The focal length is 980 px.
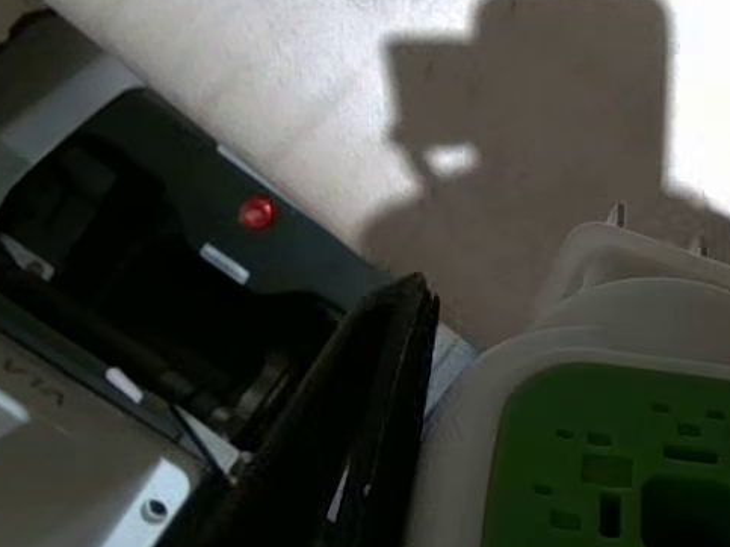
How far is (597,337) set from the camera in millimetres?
102

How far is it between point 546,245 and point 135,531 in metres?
0.27

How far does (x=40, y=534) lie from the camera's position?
0.35 metres

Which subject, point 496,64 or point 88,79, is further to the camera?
point 88,79

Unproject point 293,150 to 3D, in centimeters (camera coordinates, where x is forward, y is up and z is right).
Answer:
(25.1, 3.0, -1.6)

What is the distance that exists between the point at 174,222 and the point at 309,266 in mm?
107

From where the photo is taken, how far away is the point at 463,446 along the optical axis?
89 mm

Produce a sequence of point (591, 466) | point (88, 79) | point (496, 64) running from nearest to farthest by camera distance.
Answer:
point (591, 466)
point (496, 64)
point (88, 79)

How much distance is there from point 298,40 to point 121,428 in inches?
9.55

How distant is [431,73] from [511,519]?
17.5cm

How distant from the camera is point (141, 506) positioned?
1.422 ft

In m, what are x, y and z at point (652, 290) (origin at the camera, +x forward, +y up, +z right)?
(0.110, -0.002, 0.033)

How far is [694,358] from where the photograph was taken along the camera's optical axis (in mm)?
101

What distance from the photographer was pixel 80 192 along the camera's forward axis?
802 mm

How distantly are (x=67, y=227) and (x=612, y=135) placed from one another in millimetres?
638

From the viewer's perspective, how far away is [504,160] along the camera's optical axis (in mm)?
239

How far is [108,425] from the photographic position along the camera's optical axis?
0.43 m

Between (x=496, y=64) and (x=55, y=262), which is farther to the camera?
(x=55, y=262)

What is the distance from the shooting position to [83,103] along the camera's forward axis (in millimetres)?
751

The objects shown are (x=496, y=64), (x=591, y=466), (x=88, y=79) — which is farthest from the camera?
(x=88, y=79)

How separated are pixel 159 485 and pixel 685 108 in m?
0.29

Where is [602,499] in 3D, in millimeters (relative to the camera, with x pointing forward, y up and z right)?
(82, -20, 20)
